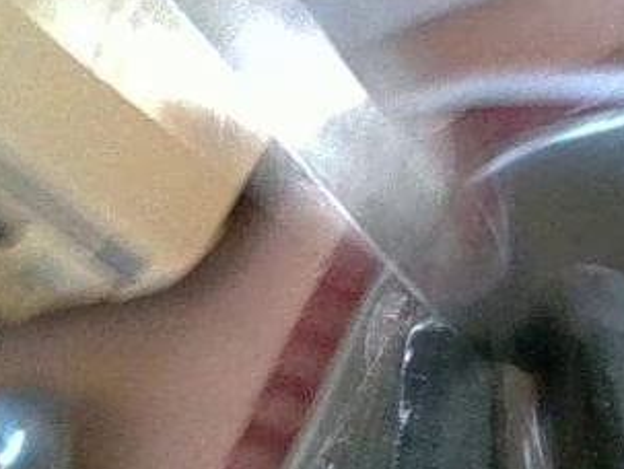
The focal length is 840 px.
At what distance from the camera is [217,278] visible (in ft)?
1.171

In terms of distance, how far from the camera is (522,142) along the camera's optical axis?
29.3 centimetres

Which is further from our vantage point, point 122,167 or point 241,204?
point 241,204

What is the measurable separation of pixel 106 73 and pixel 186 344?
110 mm

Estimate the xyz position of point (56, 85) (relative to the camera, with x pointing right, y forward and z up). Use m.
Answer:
(-0.089, 0.309, 0.053)

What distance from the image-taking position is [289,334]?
0.303 meters

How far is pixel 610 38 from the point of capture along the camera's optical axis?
0.284 metres

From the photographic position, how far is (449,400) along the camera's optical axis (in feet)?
0.219

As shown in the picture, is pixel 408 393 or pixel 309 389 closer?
pixel 408 393

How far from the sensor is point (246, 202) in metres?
0.379

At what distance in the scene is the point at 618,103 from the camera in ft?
0.858

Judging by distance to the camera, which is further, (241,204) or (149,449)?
(241,204)

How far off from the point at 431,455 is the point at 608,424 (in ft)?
0.049

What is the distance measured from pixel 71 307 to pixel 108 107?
14.3 centimetres

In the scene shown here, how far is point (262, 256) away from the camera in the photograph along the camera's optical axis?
0.344m

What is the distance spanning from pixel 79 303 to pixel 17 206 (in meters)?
0.108

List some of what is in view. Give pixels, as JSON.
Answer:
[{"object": "shiny metal utensil", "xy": [390, 202]}]

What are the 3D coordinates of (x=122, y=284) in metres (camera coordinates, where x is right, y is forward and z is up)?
(-0.076, 0.351, -0.020)
